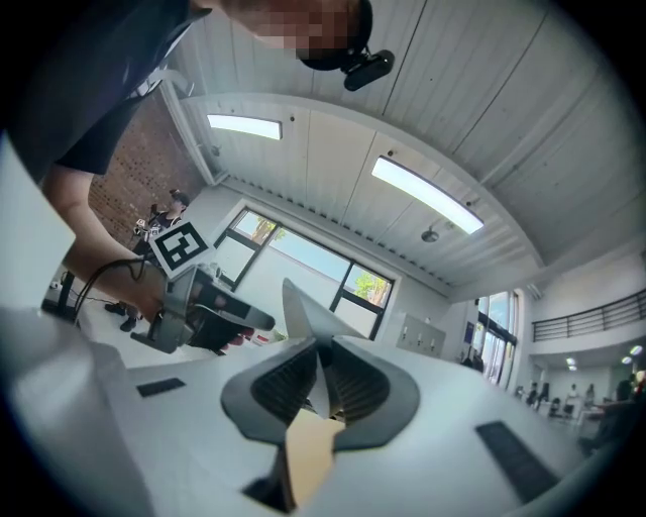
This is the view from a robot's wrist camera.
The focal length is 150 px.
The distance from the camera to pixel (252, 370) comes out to 0.06 metres.
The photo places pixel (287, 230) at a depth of 2.97 metres.
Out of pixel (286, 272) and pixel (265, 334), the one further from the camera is pixel (286, 272).
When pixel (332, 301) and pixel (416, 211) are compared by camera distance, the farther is pixel (332, 301).
